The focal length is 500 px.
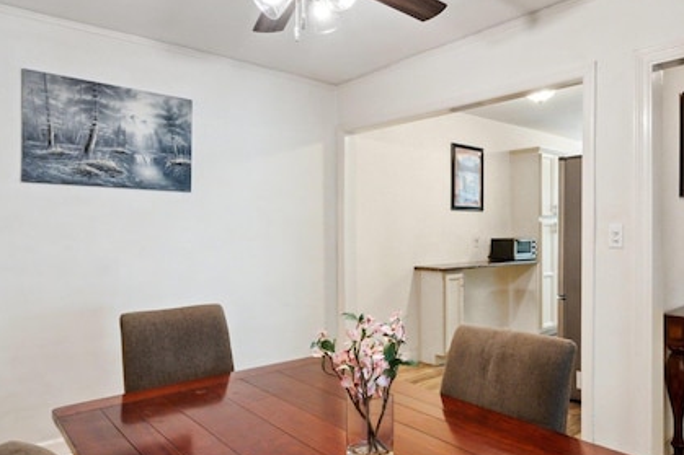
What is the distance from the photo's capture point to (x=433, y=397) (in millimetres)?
1638

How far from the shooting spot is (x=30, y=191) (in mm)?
2855

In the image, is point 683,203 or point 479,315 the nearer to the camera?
point 683,203

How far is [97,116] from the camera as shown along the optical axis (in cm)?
302

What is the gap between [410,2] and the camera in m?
1.82

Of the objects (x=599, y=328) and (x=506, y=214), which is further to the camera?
(x=506, y=214)

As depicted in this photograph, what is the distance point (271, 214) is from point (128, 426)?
236 cm

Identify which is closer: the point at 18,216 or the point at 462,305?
the point at 18,216

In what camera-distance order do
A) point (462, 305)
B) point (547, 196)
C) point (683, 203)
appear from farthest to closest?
point (547, 196) → point (462, 305) → point (683, 203)

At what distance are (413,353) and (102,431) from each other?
352 cm

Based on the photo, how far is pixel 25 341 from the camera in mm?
2844

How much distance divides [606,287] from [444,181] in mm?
2782

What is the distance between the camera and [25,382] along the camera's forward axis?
284cm

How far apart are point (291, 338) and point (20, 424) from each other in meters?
1.68

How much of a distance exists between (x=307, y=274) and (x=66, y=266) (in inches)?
64.1

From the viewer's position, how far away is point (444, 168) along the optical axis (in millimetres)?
4965

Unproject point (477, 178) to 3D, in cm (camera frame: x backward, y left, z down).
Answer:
(-524, -148, -53)

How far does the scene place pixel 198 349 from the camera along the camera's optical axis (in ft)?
6.86

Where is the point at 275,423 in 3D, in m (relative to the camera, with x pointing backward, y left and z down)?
(-1.47, 0.19, 0.57)

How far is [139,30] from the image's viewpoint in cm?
306

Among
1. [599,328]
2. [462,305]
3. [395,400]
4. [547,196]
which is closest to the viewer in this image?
[395,400]

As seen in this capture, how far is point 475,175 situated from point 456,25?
260 cm

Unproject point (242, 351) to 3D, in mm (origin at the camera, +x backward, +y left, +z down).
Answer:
(-3570, 683, 870)
